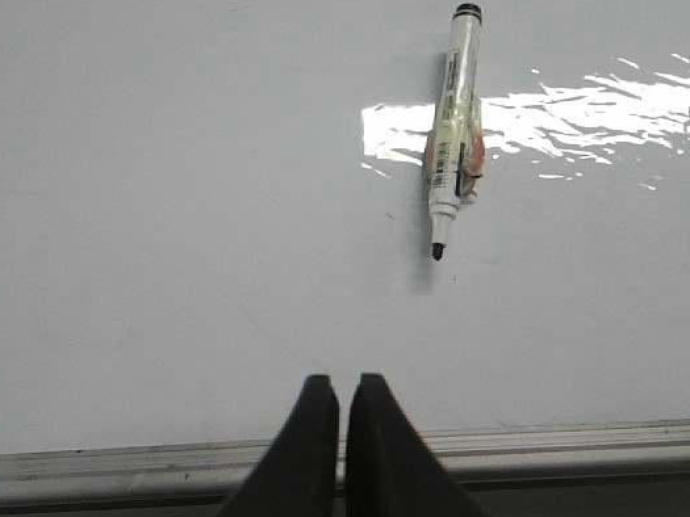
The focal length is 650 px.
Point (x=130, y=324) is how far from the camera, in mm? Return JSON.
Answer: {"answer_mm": 301}
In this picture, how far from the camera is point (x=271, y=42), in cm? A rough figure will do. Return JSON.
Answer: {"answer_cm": 34}
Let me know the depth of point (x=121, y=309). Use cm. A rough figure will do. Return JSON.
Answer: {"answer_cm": 30}
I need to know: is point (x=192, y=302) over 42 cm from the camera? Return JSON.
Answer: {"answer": false}
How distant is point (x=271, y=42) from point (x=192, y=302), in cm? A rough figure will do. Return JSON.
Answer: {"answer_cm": 15}
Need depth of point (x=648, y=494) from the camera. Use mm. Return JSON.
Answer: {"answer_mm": 297}
